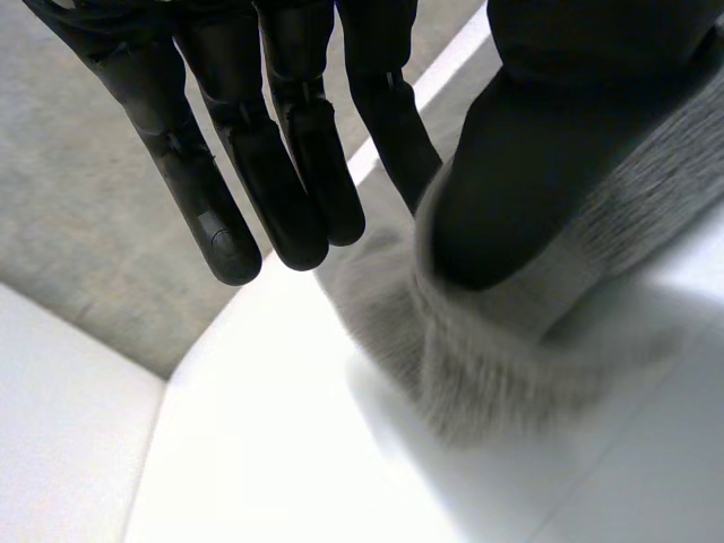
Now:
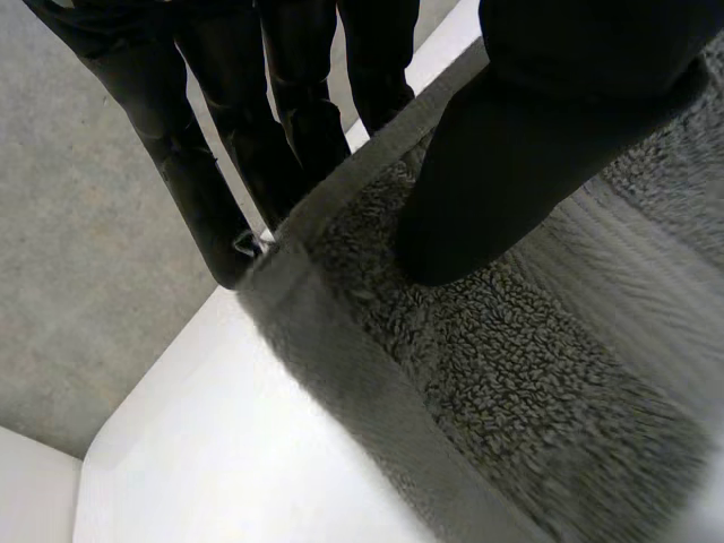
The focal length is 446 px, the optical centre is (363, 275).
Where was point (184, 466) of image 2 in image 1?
[248, 383]
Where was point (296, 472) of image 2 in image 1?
[358, 381]
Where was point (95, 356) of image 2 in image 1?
[180, 283]
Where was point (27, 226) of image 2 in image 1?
[118, 148]
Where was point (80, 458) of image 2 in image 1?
[166, 379]
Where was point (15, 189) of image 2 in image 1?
[106, 109]
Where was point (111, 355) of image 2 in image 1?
[195, 283]
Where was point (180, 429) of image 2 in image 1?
[248, 348]
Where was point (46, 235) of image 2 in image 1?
[135, 157]
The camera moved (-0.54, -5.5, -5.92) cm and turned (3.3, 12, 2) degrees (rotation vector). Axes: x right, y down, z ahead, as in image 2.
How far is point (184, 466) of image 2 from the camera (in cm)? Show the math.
In image 1: (248, 383)
Lens distortion: small
Without the rotation = (248, 383) rotated by (-3.3, -12, -2) degrees = (143, 427)
Shift in x = 143 - 184 = -41 px
Pixels from centre = 143 - 363 = -220 px
Depth = (focal length * move right - pixels from centre * move ahead) / shift = (446 * (-0.54) - (-220) * (-5.92)) / (-41) = (-240.84 - 1302.4) / (-41) = -1543.24 / (-41) = 37.6 cm
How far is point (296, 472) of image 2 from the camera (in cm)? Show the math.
In image 1: (358, 381)
Lens distortion: small
Without the rotation = (358, 381) rotated by (-3.3, -12, -2) degrees = (266, 413)
Shift in y = 413 - 472 = -59 px
Pixels from centre = 413 - 275 = 138 px
Depth = (focal length * move down - pixels from centre * move ahead) / shift = (446 * (-5.5) - 138 * (-5.92)) / (-59) = (-2453 - (-816.96)) / (-59) = -1636.04 / (-59) = 27.7 cm
